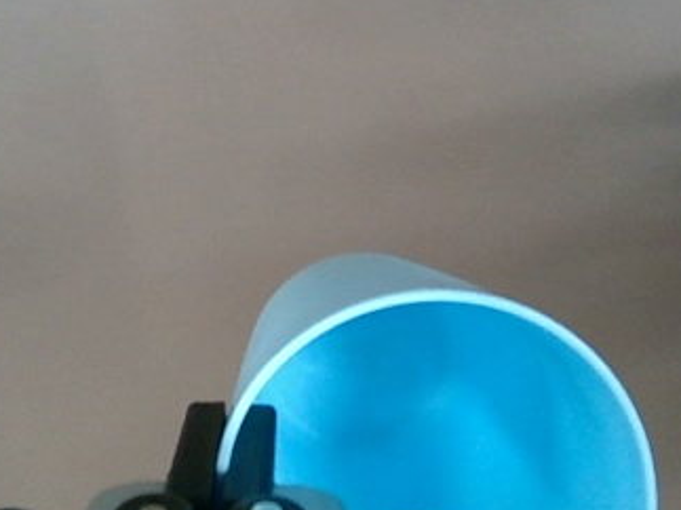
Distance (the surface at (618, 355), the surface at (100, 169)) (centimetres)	37.4
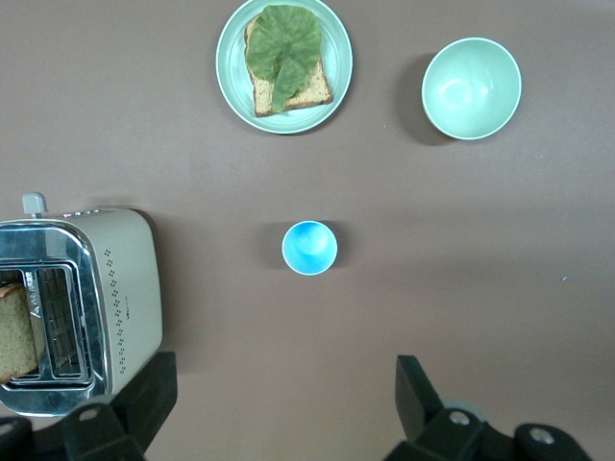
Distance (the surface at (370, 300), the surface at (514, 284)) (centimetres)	23.6
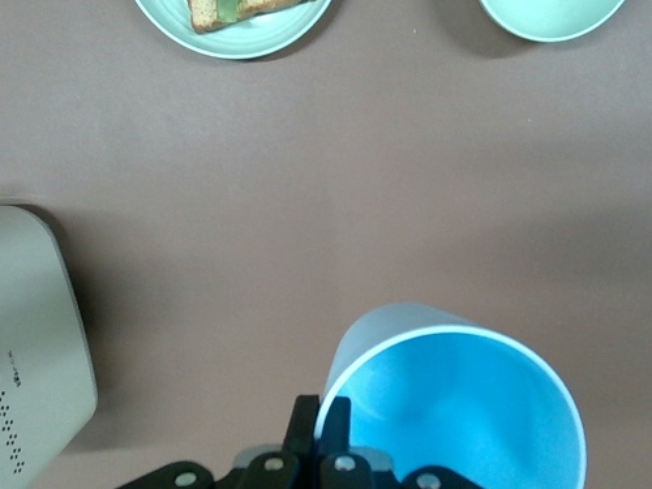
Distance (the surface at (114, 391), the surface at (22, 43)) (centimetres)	36.6
